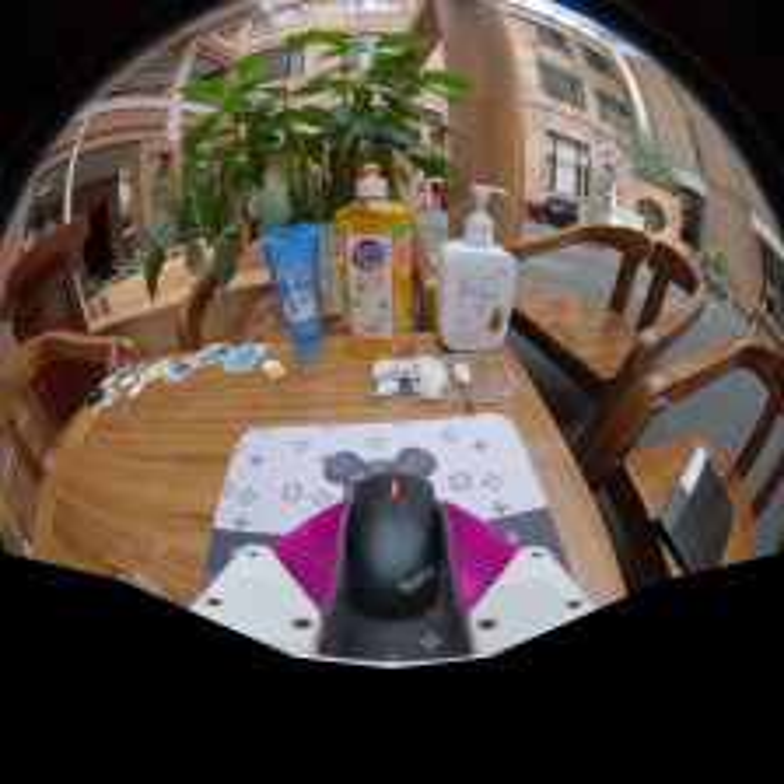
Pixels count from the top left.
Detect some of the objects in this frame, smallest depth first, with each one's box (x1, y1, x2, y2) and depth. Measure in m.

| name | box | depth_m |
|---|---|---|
| white patterned mouse pad | [203, 413, 567, 588] | 0.232 |
| orange dish soap bottle | [332, 164, 413, 357] | 0.273 |
| blue squeeze tube | [259, 224, 322, 360] | 0.292 |
| white pump bottle | [438, 186, 518, 350] | 0.303 |
| small sticker | [140, 357, 172, 382] | 0.371 |
| small sticker | [164, 357, 196, 382] | 0.373 |
| small sticker | [224, 343, 266, 371] | 0.377 |
| small sticker | [196, 343, 231, 368] | 0.389 |
| wooden chair | [508, 228, 707, 462] | 0.713 |
| wooden chair | [175, 234, 438, 350] | 0.991 |

